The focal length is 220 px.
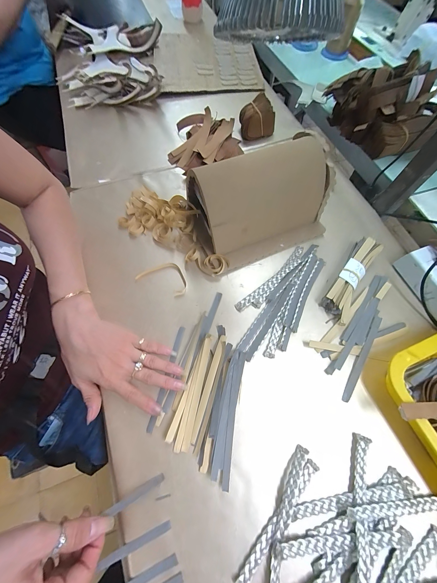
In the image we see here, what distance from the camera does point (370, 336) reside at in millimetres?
320

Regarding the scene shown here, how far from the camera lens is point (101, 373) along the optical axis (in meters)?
0.276

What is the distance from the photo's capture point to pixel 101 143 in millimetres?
483

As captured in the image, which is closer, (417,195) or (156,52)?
(417,195)

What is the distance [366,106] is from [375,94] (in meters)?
0.017

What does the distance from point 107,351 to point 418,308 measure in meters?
0.451

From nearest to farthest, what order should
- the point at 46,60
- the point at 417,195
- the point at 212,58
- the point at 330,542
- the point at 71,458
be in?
the point at 330,542, the point at 71,458, the point at 417,195, the point at 212,58, the point at 46,60

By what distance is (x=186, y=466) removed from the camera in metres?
0.260

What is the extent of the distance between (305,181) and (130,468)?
43.9 cm

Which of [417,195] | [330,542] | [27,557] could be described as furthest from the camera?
[417,195]

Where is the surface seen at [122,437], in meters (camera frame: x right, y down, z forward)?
(-0.116, 0.177, 0.270)

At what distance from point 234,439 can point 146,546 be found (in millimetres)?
133

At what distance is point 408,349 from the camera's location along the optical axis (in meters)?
0.279

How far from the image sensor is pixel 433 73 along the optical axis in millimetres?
401

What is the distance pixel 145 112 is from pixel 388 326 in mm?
667

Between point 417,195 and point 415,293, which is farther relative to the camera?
point 417,195

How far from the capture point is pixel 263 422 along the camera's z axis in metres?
0.291

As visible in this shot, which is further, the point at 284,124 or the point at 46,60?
the point at 46,60

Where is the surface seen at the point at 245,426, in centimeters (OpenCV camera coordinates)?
(3.5, 17.1, 28.2)

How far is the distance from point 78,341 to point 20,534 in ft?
0.542

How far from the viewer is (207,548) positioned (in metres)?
0.232

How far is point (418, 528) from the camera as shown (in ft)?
0.784

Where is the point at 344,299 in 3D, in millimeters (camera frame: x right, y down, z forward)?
(185, 12, 328)
